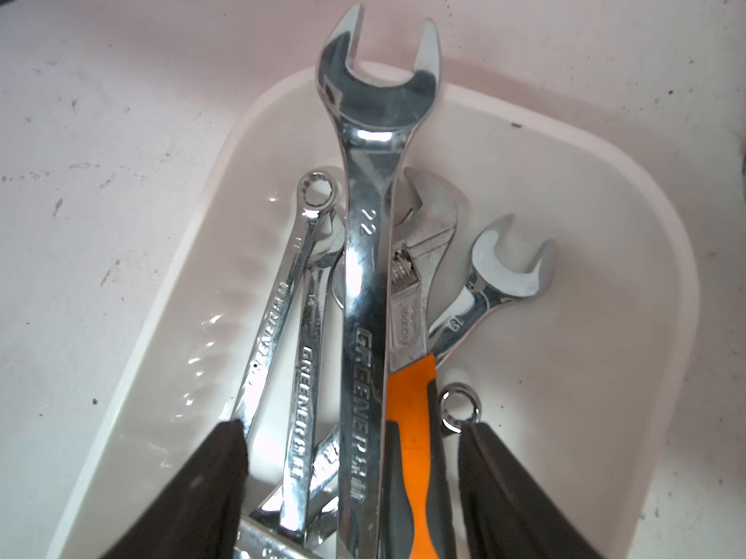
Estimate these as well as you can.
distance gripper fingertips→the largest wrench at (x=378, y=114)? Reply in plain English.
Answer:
Distance from the fingertips to the largest wrench at (x=378, y=114): 4.0 inches.
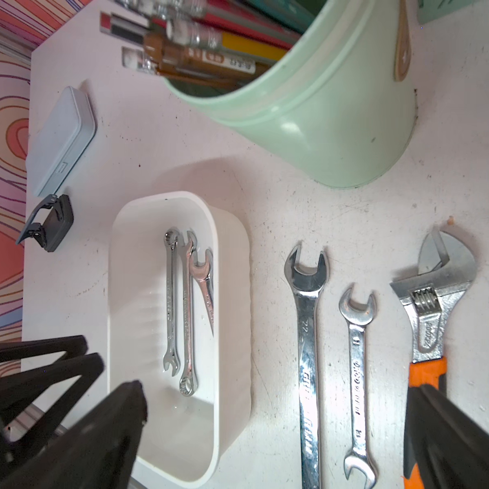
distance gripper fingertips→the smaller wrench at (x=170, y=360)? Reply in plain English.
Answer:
Distance from the fingertips to the smaller wrench at (x=170, y=360): 11.7 inches.
